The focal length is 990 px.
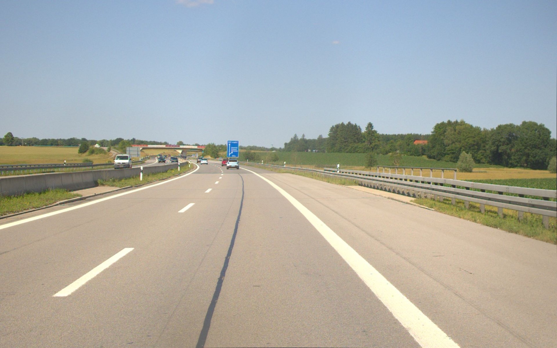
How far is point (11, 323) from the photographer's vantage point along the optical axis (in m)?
9.31

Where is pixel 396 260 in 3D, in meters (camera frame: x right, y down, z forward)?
(1.81, 1.35, 14.99)

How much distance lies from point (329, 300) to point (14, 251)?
7.60 m

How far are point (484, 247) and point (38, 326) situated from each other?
33.4 ft

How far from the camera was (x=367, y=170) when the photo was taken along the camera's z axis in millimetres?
57335

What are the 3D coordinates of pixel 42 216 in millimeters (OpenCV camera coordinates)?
(-6253, 1208, 26518)

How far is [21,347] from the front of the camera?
26.6ft

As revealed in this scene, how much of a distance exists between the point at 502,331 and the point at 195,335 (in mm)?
2751

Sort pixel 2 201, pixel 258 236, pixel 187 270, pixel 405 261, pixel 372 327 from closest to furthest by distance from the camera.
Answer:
1. pixel 372 327
2. pixel 187 270
3. pixel 405 261
4. pixel 258 236
5. pixel 2 201

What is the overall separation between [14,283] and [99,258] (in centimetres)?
299

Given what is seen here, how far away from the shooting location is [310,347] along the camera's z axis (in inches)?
319

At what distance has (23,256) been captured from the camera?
15563 millimetres

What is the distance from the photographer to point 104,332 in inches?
348

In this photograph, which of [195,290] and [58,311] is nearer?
[58,311]

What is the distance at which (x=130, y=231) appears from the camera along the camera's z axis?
20688 millimetres

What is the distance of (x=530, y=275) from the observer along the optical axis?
43.1ft

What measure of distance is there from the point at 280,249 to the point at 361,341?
8.38 meters

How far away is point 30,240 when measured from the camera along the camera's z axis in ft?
62.2

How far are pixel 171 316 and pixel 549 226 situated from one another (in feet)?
47.4

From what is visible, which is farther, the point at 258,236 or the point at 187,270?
the point at 258,236

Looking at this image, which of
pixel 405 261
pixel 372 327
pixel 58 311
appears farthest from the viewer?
pixel 405 261

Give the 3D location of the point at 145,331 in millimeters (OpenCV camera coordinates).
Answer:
(-1169, 1428, 8866)

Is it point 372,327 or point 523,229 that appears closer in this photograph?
point 372,327
